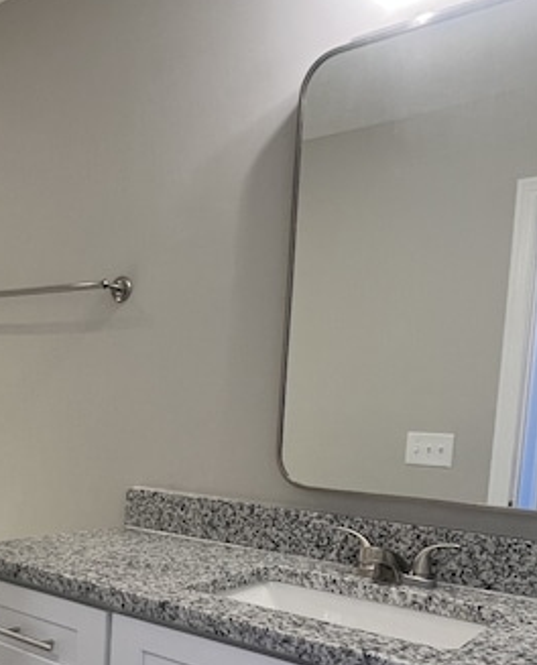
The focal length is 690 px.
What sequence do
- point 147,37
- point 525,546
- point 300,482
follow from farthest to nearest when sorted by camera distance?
point 147,37, point 300,482, point 525,546

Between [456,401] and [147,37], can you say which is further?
[147,37]

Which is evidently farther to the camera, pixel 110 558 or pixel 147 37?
pixel 147 37

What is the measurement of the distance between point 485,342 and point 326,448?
0.36 m

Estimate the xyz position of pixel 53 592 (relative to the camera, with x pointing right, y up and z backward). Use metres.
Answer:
(-0.39, -0.47, -1.16)

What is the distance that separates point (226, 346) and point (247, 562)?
51 cm

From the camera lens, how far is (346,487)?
1453mm

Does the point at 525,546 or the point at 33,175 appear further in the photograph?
the point at 33,175

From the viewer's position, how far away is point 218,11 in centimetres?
175

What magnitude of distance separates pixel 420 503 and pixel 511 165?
637mm

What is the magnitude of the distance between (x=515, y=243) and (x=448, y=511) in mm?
502

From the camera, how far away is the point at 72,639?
1.13 metres

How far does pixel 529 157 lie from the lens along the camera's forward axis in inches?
54.6

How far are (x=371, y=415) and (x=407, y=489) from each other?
0.16m

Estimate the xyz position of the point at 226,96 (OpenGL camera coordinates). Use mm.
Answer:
(-117, 539, -1719)

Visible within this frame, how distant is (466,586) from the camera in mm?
1305

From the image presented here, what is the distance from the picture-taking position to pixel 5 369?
2034 millimetres

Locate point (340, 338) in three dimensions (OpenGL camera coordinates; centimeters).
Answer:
(14, -2, -151)

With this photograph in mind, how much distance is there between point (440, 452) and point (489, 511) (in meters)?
0.13

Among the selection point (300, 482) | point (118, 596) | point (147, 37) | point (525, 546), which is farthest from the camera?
point (147, 37)

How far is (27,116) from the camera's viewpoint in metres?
2.07

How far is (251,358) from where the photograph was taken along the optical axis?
1617mm

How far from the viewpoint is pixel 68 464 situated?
1863 millimetres
